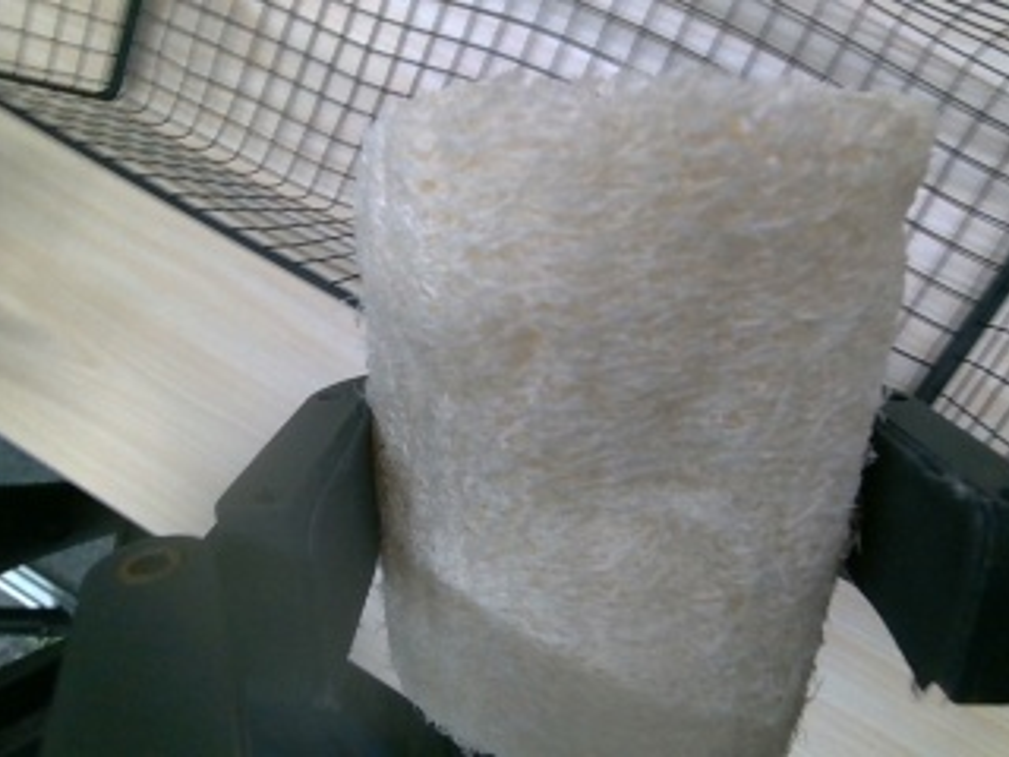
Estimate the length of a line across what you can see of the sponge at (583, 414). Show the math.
Real span ≈ 5.5 cm
Opposite edges: (373, 414), (874, 414)
Span in the image = 874 − 373 = 501 px
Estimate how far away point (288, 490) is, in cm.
6.8
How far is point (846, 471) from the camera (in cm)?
7.3
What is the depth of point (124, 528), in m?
0.61
